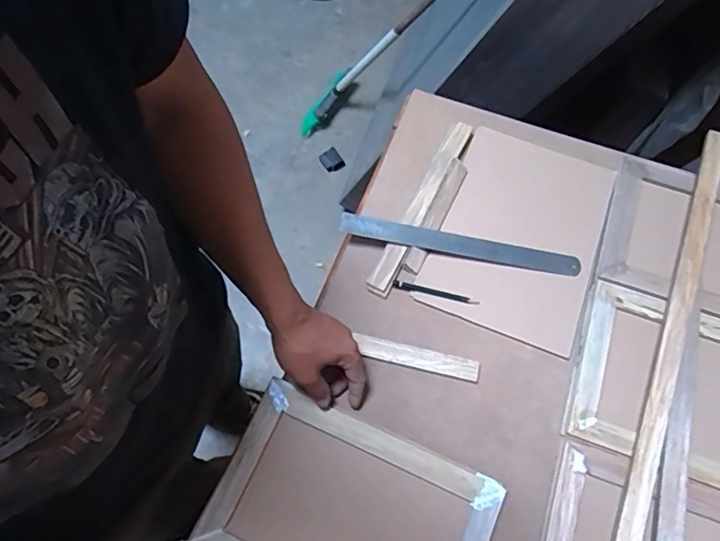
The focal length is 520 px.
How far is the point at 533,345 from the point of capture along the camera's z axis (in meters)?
0.67

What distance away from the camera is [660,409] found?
603 millimetres

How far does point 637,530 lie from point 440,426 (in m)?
0.23

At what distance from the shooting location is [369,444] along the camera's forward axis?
61.4 cm

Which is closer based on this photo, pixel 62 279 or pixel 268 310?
pixel 62 279

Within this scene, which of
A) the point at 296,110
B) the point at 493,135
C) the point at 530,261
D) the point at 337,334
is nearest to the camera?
the point at 337,334

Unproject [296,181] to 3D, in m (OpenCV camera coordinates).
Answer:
(-0.198, -0.278, 1.645)

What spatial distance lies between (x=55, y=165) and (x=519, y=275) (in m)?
0.58

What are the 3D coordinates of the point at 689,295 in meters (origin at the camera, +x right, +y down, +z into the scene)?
(0.411, 0.031, 0.653)

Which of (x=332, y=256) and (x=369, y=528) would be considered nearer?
(x=369, y=528)

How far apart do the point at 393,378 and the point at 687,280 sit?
39.7cm

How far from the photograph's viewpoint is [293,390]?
2.074 ft

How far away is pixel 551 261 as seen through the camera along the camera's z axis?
0.71m

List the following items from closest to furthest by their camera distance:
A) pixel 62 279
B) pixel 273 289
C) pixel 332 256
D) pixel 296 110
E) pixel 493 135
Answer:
1. pixel 62 279
2. pixel 273 289
3. pixel 493 135
4. pixel 332 256
5. pixel 296 110

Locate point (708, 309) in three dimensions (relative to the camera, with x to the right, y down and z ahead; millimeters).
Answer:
(449, 50, 675)

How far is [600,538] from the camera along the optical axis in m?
0.56

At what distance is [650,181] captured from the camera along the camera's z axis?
75.2cm

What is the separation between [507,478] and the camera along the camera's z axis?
0.61 metres

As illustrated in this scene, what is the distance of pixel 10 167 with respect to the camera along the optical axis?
22.6 cm

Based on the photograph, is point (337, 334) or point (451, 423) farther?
point (451, 423)

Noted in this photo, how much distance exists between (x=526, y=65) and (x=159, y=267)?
0.78 metres

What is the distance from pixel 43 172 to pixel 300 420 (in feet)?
1.47

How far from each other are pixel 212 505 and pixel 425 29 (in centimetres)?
142.5
